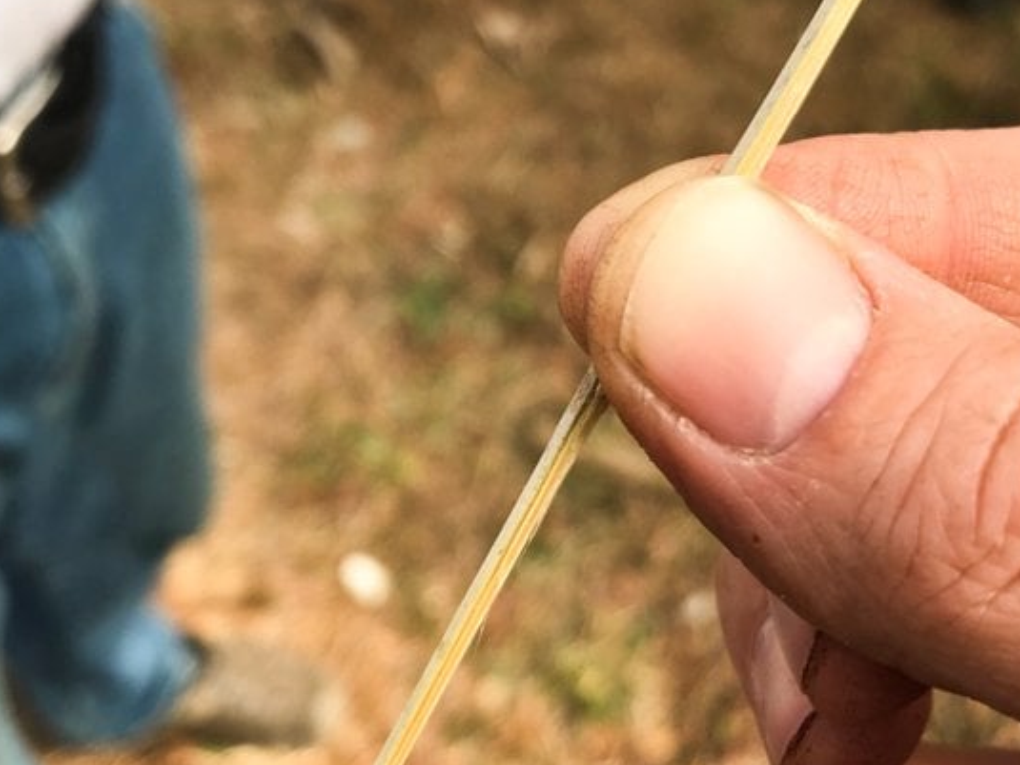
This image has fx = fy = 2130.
Question: Is the surface at (304, 683) nearer the camera than the belt buckle located at (10, 147), or is it the reverse?
Answer: the belt buckle located at (10, 147)

Question: Give the depth of the surface at (90, 82) relative to the camera. Report lengths in inches.
Answer: 27.6 inches

Question: From the camera, how far is the surface at (197, 676)? Report lengths in inches.
Answer: 37.1 inches

Question: How much distance separates the camera from the surface at (283, 668)? Report lengths in inches.
Answer: 37.9 inches

